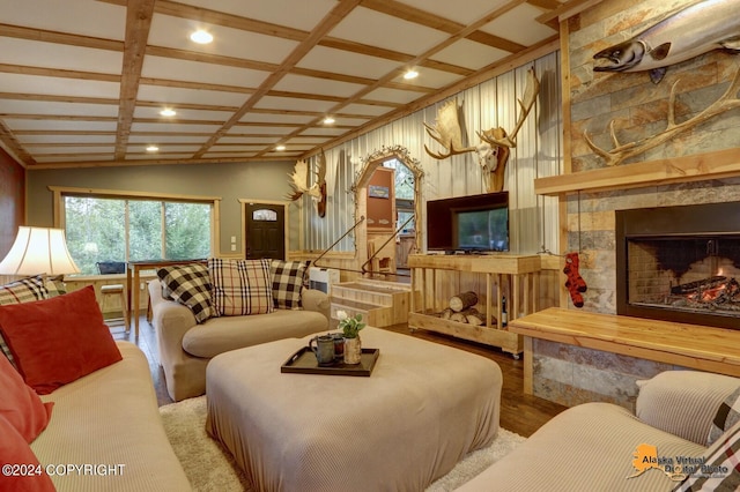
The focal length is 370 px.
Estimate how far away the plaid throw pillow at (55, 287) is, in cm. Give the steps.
Opposite edges: (47, 275), (53, 297)
True span ≈ 13.2 cm
Apparent span = √((53 − 47)² + (297 − 275)²) = 23 px
Distance from the camera = focal length × true span / apparent span = 370 × 13.2 / 23 = 212.3 cm
